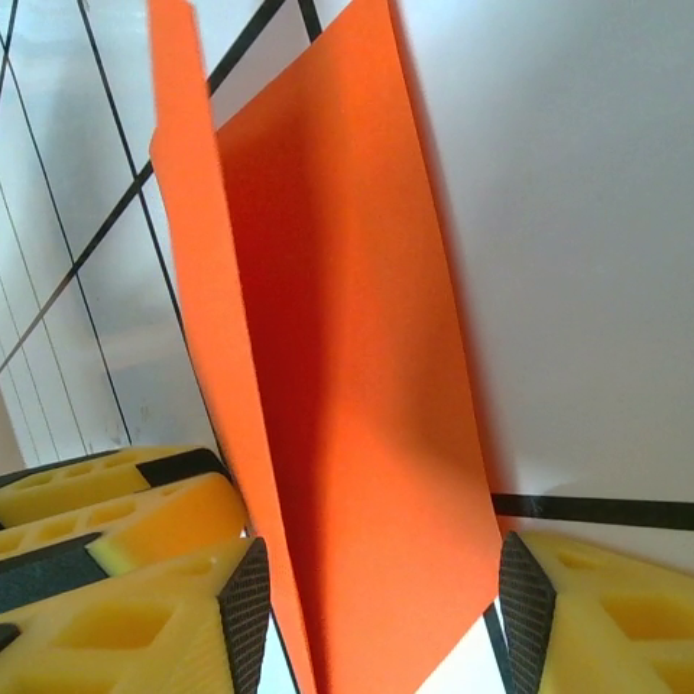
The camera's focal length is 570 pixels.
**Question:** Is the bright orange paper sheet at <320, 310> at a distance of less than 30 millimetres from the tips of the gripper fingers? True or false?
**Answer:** False

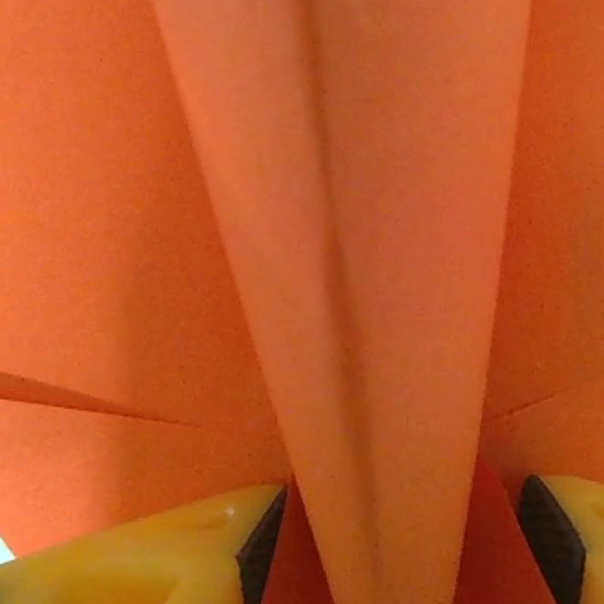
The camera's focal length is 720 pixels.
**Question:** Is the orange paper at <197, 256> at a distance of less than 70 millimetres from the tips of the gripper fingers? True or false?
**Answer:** True

